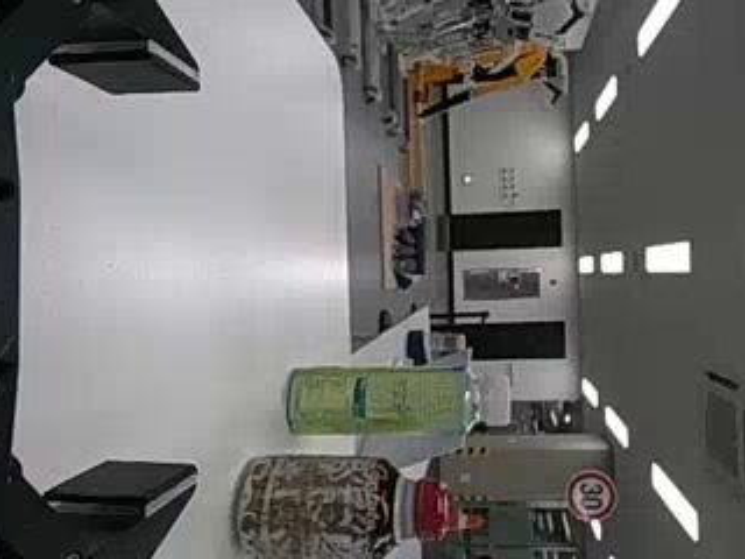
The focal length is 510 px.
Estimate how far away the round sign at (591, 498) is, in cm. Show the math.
Real size: about 45.9 cm
Endpoints: (591, 469), (591, 520)
Size in pixels = 520 - 469 = 51 px
Depth = focal length * real size / size in pixels = 510 * 45.9 / 51 = 459.0 cm
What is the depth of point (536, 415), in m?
11.258
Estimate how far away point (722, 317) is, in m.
4.007
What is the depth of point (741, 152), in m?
3.653
